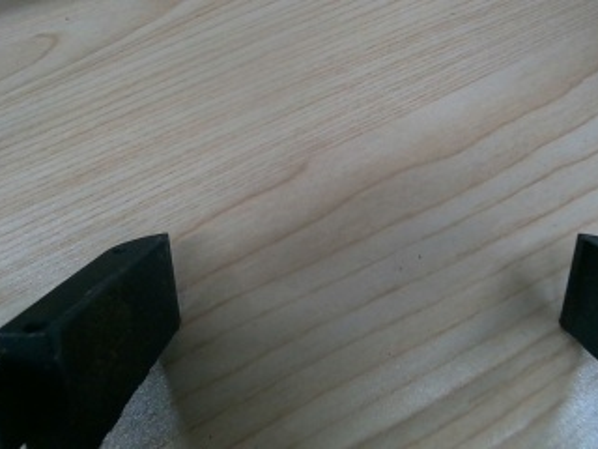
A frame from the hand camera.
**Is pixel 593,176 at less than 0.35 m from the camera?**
Yes

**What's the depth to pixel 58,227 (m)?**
0.152 m

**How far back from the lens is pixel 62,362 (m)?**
0.066 m

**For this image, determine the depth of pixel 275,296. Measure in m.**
0.137 m

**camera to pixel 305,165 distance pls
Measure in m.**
0.156 m

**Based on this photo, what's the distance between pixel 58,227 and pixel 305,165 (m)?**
0.092 m

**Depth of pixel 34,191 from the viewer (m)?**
0.158 m

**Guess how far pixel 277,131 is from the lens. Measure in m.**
0.163 m

